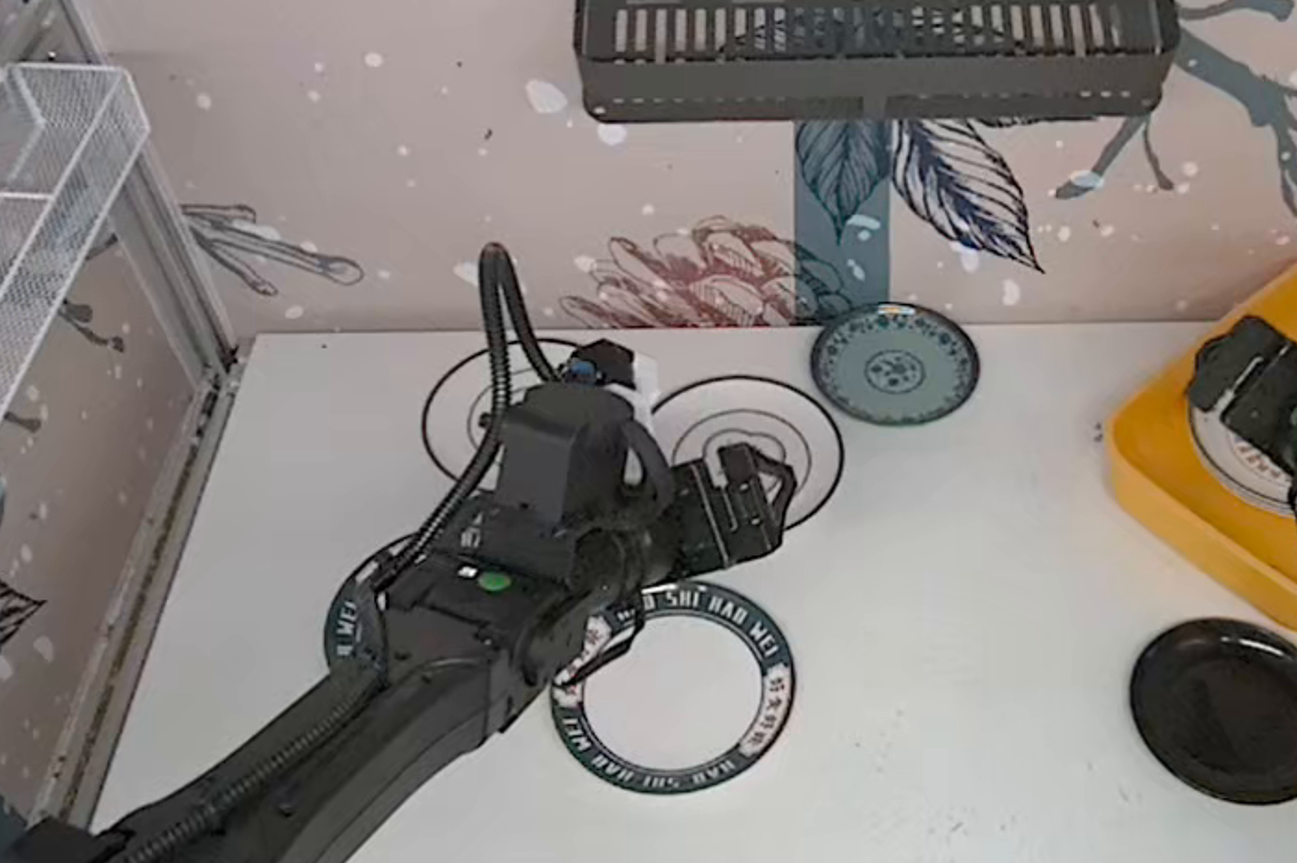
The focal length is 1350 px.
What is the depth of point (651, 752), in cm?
95.6
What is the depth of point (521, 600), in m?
0.632
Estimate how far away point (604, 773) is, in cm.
94.2
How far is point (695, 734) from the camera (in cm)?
96.4
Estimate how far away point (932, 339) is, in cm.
122.1
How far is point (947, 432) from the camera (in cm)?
114.8
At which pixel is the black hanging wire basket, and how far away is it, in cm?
(727, 23), 107.8 cm
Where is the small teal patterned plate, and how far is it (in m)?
(882, 363), 1.209 m
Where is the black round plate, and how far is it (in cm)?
(1221, 706), 118.2 cm
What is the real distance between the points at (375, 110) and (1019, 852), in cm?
75.7
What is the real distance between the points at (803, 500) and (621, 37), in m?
0.388
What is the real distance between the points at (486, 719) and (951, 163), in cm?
71.6
